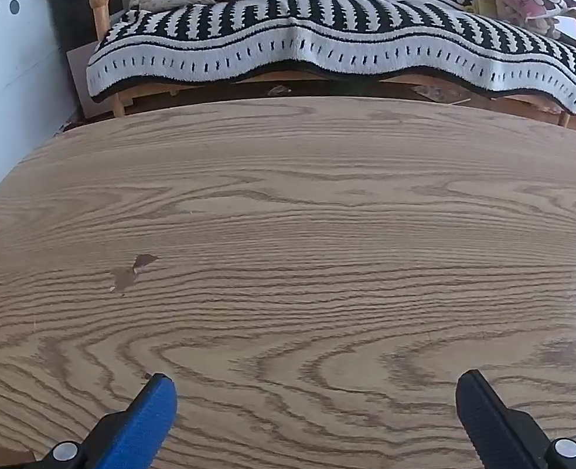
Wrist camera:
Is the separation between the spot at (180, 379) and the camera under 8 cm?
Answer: No
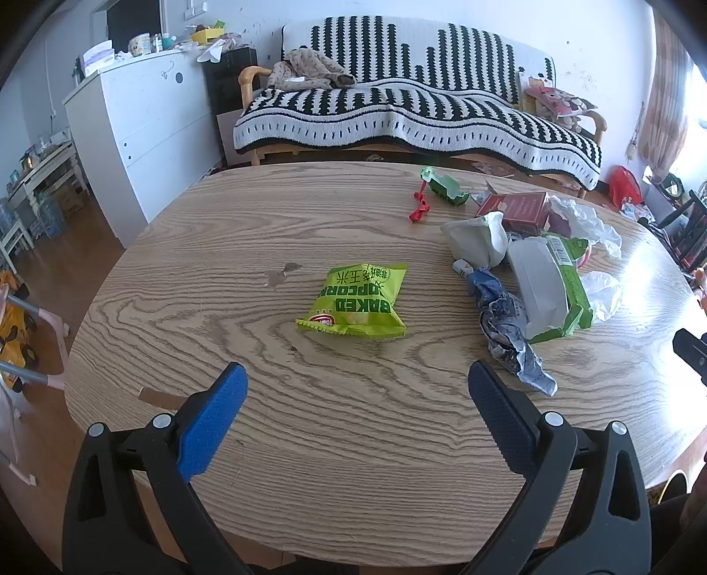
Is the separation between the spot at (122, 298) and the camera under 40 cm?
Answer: Yes
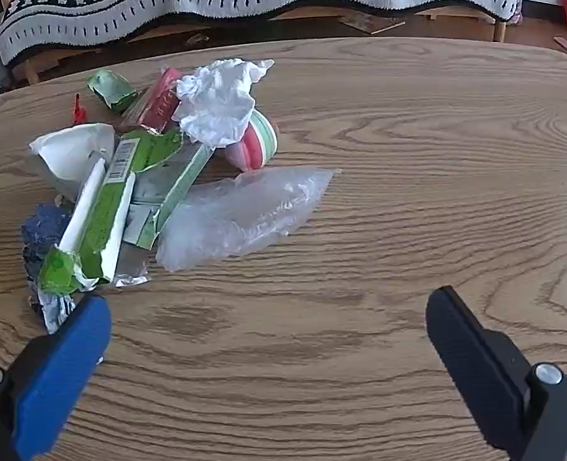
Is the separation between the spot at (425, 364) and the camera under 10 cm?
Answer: No
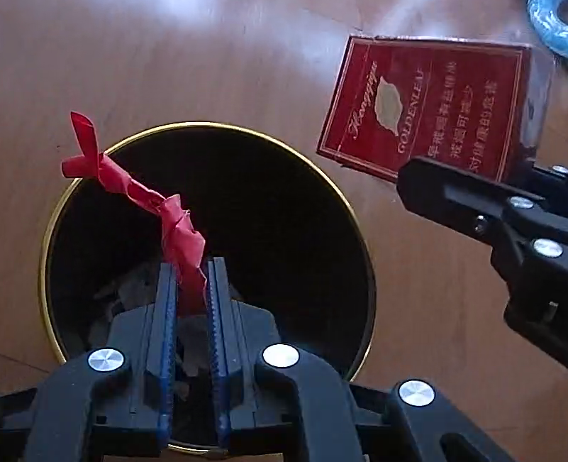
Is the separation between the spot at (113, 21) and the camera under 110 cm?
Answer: Yes
